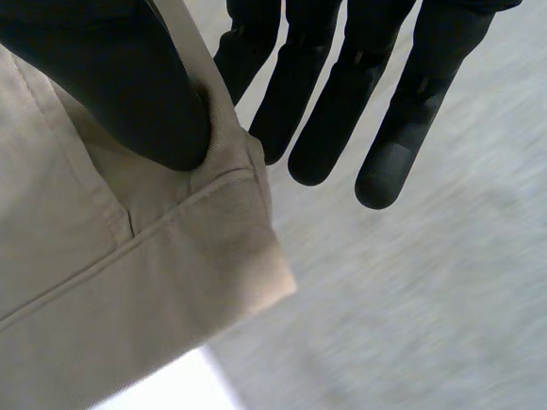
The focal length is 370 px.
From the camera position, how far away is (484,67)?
604 millimetres

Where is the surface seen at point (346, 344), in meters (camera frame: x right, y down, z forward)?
(0.123, 0.235, 0.636)

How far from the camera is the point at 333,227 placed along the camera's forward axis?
654 millimetres

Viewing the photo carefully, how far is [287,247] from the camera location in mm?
675

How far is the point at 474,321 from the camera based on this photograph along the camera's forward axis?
591 millimetres

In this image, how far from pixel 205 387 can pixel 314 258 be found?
0.284 meters

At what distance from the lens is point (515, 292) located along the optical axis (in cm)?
57.9

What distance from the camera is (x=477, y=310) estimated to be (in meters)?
0.591

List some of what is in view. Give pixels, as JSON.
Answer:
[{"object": "shorts", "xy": [106, 266]}]

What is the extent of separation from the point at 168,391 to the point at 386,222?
0.430m

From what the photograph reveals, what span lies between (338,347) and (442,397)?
0.174m

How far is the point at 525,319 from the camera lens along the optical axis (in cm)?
57.4

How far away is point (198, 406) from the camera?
579mm

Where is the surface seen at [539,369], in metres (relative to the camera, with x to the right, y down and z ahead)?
(0.395, 0.243, 0.566)

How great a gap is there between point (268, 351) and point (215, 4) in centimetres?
70.3
